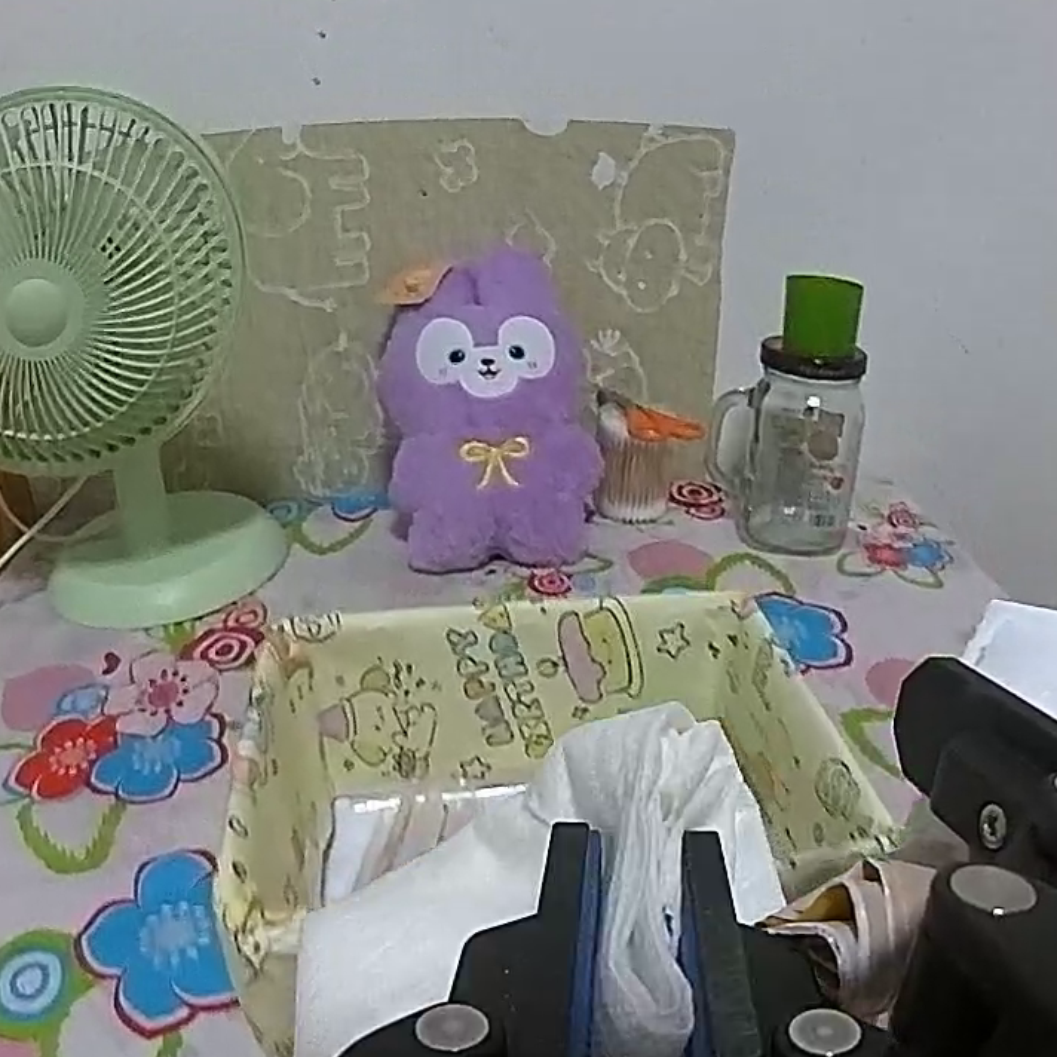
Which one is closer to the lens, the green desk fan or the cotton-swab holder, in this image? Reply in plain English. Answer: The green desk fan, I think.
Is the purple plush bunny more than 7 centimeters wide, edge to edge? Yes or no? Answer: Yes.
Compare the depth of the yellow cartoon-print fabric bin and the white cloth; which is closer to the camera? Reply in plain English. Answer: The white cloth is nearer the lens.
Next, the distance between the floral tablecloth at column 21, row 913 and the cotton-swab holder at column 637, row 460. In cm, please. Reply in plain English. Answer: About 47.8 centimeters, straight-line.
